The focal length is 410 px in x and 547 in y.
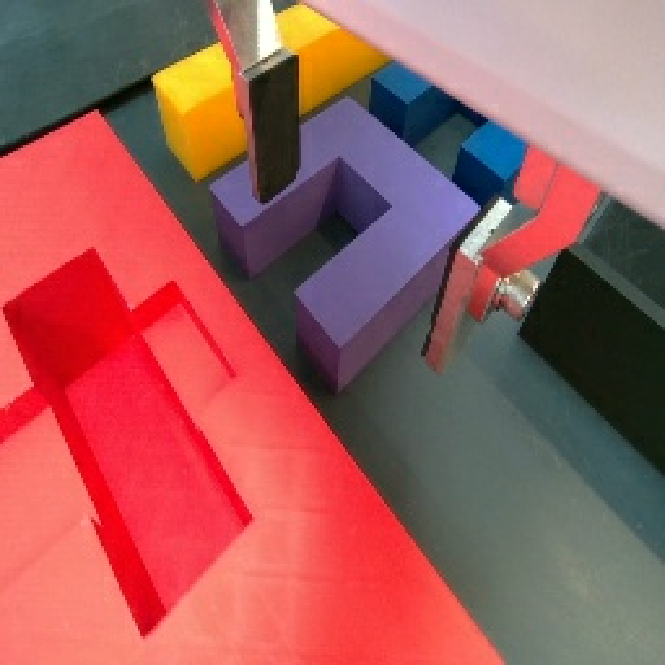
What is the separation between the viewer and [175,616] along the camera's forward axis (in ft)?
0.33

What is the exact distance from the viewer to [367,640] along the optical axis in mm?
101

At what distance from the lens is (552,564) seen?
0.528 feet

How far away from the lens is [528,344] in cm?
20.7

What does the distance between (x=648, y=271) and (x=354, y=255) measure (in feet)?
0.51

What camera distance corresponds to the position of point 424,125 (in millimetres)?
273

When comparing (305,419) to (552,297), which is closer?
(305,419)

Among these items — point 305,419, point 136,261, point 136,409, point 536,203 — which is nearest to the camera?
point 536,203

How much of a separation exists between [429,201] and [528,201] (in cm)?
10.9

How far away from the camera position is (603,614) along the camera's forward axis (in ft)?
0.50

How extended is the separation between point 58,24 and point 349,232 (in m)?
0.22

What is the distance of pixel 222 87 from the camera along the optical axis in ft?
0.77

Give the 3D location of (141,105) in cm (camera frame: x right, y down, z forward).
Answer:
(-13.2, -12.4, 29.0)

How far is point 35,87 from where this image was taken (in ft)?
0.84

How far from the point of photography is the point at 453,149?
276 millimetres

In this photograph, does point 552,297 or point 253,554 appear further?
point 552,297

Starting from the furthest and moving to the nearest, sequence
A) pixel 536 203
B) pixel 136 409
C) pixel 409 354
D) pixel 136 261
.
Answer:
pixel 409 354 > pixel 136 409 > pixel 136 261 > pixel 536 203

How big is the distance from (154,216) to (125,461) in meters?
0.08

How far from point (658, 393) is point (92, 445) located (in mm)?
235

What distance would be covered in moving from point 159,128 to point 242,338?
0.20 metres

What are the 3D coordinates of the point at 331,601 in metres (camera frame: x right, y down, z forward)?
(0.002, 0.051, 0.104)

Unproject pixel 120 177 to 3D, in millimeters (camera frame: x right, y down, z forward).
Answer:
(-87, -51, 173)
